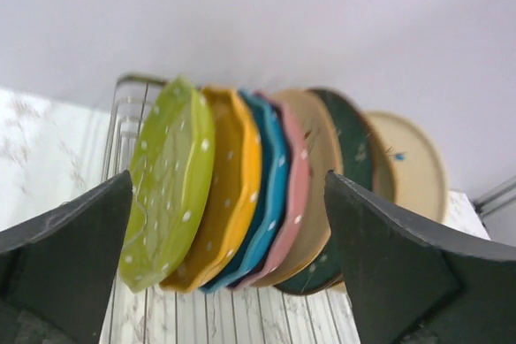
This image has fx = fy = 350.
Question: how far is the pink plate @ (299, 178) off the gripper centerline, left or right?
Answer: 0.056 m to the right, approximately.

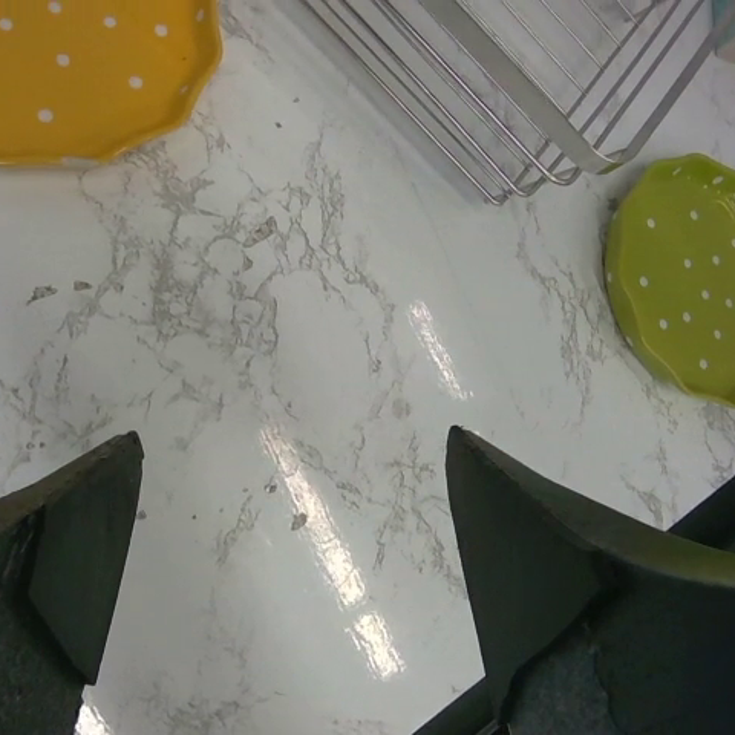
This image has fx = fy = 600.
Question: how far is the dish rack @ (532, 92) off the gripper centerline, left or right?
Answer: 0.117 m to the right, approximately.

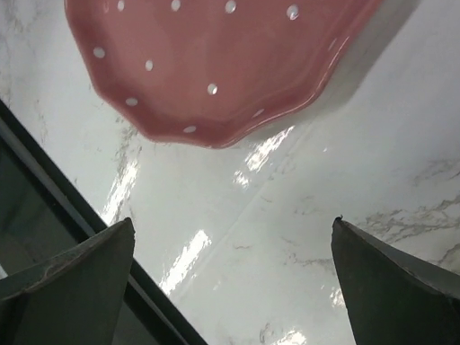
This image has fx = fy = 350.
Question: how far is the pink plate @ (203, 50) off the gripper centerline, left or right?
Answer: 0.016 m to the left, approximately.

